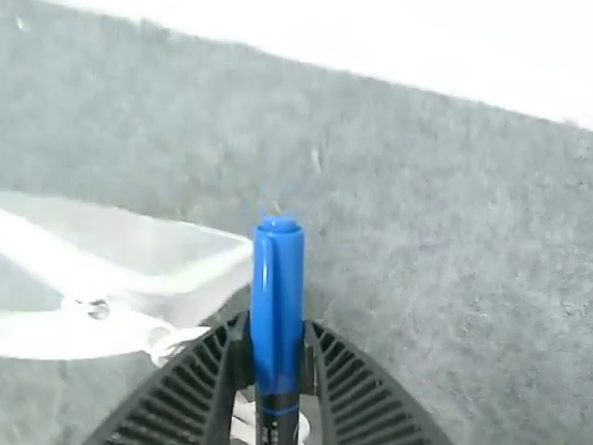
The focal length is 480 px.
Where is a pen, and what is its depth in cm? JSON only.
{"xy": [277, 292], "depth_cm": 11.5}
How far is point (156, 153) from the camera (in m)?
0.390
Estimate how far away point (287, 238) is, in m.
0.112
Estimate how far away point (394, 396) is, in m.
0.099
